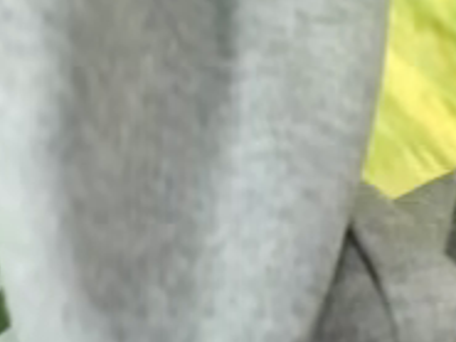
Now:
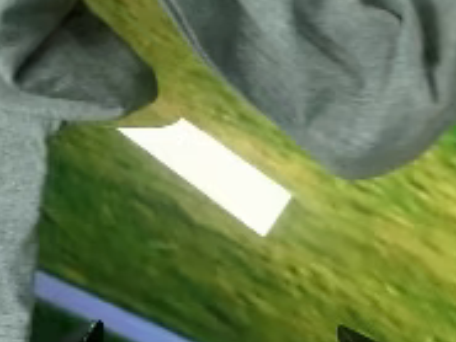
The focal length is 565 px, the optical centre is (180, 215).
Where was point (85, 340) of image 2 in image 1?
on the gripper
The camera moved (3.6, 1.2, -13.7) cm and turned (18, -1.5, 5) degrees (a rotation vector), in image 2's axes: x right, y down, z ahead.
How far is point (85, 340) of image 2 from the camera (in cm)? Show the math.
Same point in image 1: it moves with the camera, so can't triangulate
Depth ≈ 17.5 cm
